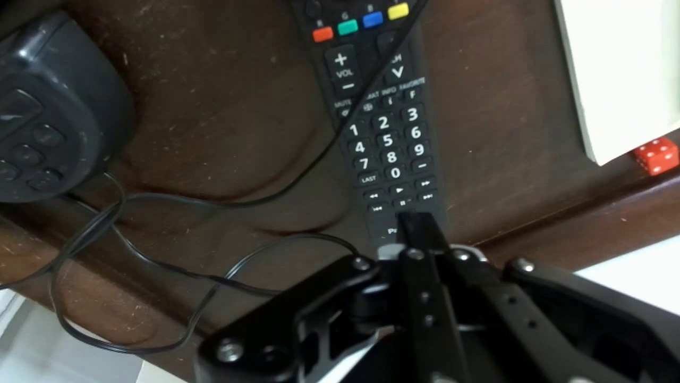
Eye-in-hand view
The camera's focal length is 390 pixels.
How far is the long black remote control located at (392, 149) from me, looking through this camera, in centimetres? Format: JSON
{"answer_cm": 19.9}
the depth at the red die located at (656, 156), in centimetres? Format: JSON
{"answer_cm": 22.6}
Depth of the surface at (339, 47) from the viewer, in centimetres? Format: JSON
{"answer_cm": 16.4}
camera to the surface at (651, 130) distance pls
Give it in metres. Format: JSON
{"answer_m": 0.221}
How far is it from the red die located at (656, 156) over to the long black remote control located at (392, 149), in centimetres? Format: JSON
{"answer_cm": 15.9}
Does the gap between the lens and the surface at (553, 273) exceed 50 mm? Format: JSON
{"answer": true}
